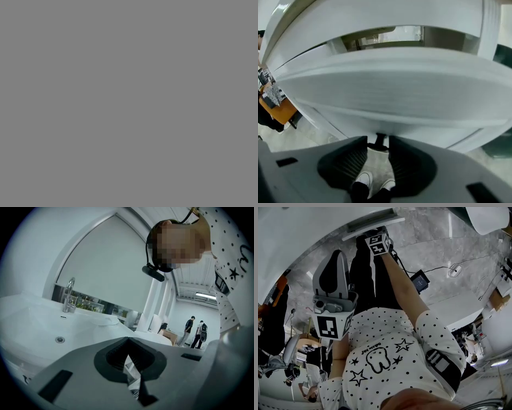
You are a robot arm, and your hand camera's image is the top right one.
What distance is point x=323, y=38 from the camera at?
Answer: It's 108 mm away.
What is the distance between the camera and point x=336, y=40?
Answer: Close to 132 mm.
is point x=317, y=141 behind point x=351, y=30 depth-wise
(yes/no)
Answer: Yes.
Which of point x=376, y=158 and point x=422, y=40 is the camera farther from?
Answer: I'd go with point x=376, y=158.
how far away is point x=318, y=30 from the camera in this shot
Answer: About 95 mm.
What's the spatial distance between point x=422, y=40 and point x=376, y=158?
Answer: Around 789 mm.
